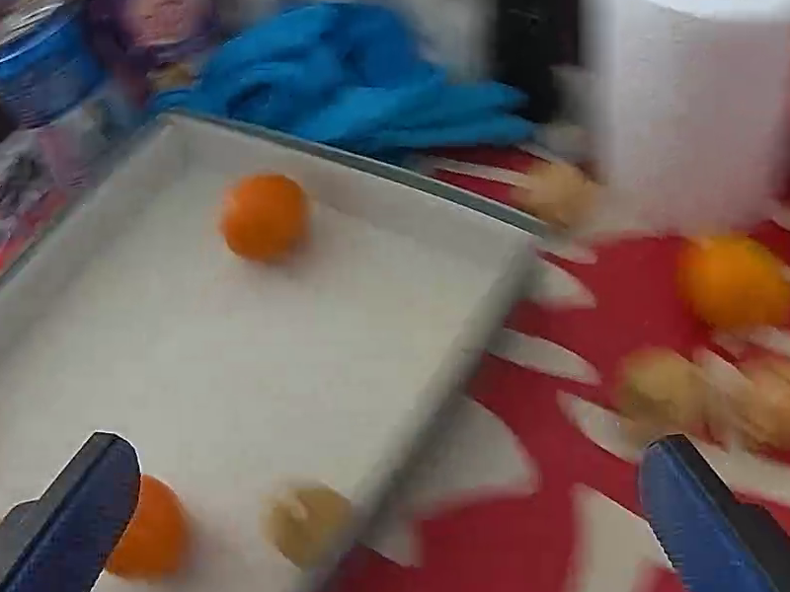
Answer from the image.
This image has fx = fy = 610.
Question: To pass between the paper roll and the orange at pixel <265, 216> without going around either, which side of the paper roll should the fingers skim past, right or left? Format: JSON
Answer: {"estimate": "left"}

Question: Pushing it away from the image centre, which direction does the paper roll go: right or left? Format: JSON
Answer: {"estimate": "right"}

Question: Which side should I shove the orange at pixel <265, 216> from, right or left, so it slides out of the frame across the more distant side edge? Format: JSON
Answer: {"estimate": "left"}

